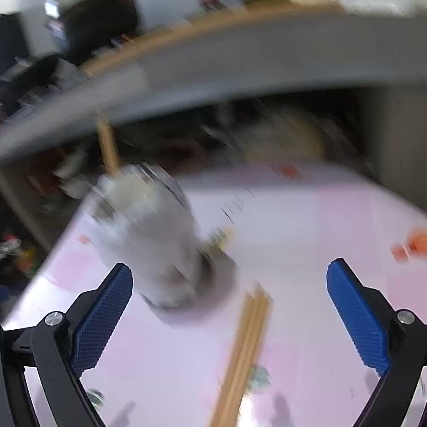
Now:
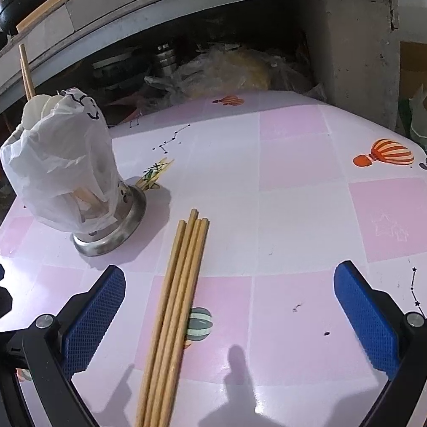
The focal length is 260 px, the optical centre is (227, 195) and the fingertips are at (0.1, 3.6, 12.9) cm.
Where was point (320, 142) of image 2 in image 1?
[367, 228]
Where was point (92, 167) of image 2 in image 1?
[178, 248]
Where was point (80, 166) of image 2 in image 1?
[169, 248]
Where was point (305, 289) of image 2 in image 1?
[341, 357]
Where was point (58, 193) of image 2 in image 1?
[147, 267]
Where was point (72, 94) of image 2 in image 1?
[161, 179]
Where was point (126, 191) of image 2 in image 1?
[197, 258]
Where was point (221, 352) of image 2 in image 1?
[270, 399]
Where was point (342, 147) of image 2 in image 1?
[383, 235]
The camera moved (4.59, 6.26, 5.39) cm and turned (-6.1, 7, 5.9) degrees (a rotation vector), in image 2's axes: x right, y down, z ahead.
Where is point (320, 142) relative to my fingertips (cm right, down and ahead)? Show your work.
In image 1: (367, 228)
Lens distortion: too large to triangulate
Depth ~ 31.9 cm
Right of the camera ~ 12.2 cm
Down from the camera ~ -6.9 cm
From the fingertips = (right, down, depth) - fingertips = (12.2, -6.9, 31.9) - (0.1, 3.6, 12.9) = (12.1, -10.5, 19.0) cm
Is that point where the fingertips would close? no
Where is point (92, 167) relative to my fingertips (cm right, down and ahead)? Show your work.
In image 1: (178, 248)
Lens distortion: too large to triangulate
Depth ~ 22.3 cm
Right of the camera ~ -12.9 cm
Down from the camera ~ -2.7 cm
From the fingertips = (right, down, depth) - fingertips = (-12.9, -2.7, 22.3) - (0.1, 3.6, 12.9) = (-13.0, -6.3, 9.4) cm
Is that point where the fingertips would close? no
